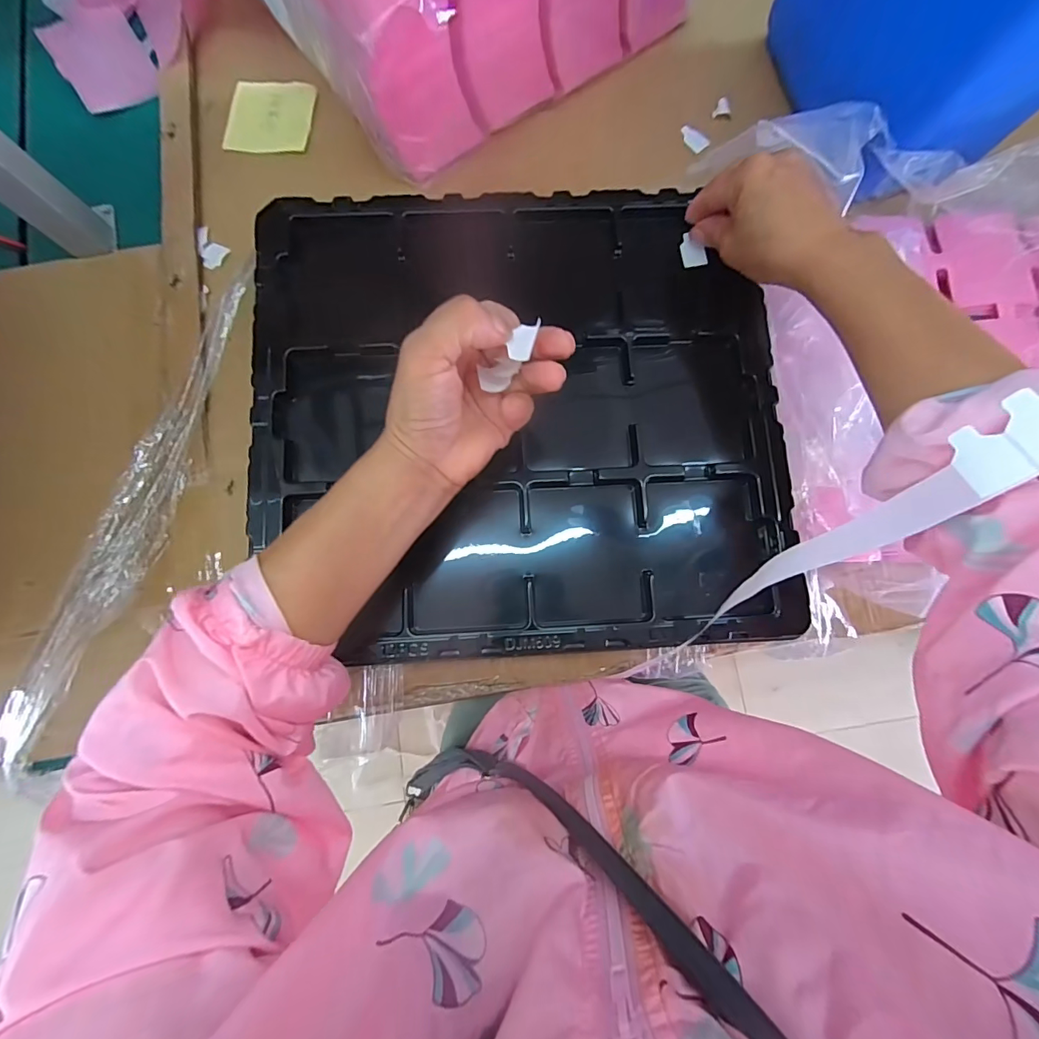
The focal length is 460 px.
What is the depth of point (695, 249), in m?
0.349
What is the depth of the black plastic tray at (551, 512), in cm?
33.2
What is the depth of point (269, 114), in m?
0.417
